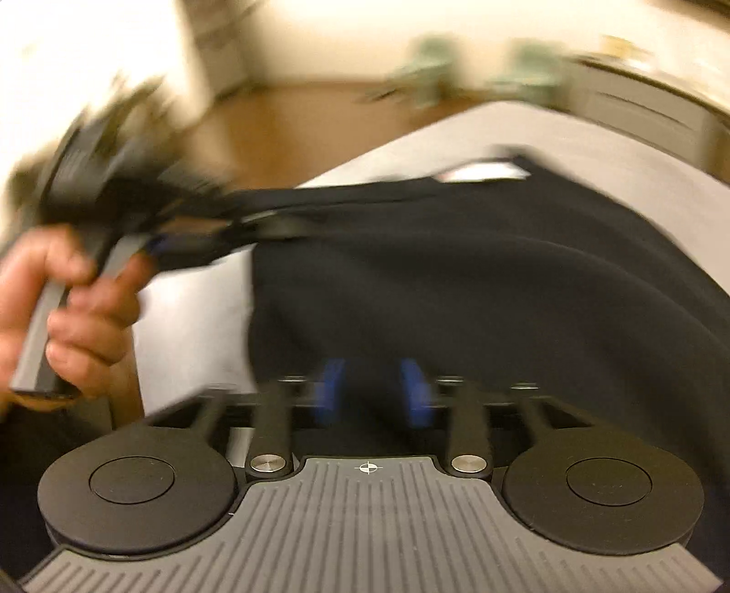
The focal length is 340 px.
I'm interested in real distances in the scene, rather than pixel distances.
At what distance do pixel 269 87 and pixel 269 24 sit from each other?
3.157 ft

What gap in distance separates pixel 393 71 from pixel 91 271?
283.2cm

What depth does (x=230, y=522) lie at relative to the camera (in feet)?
0.14

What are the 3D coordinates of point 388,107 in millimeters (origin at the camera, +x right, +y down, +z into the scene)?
(102, -1290, 2097)

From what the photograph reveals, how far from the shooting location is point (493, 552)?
0.129 ft

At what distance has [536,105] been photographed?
127.1cm

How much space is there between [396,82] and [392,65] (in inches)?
16.87

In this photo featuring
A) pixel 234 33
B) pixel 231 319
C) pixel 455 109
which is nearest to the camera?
pixel 231 319

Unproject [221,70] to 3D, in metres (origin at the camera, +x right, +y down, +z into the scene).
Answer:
(-2.019, -3.006, 3.512)

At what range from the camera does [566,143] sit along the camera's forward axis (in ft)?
1.21

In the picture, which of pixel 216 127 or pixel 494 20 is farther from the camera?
pixel 216 127

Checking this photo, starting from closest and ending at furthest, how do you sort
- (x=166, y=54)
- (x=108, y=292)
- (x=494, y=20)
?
(x=108, y=292) → (x=494, y=20) → (x=166, y=54)

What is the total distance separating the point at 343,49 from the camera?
255.3 centimetres

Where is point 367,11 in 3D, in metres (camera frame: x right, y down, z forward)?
(-0.048, -2.256, 2.022)

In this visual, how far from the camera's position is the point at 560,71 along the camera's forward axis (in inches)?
47.70

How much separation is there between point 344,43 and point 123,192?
10.632ft

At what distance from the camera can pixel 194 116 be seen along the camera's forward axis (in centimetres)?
351.8

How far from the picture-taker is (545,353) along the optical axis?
0.15 m

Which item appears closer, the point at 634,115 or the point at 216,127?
the point at 634,115

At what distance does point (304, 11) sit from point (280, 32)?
2.284ft

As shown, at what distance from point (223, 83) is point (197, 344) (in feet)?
15.92

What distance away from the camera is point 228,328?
0.831 ft

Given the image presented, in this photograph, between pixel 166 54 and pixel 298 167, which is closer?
pixel 298 167
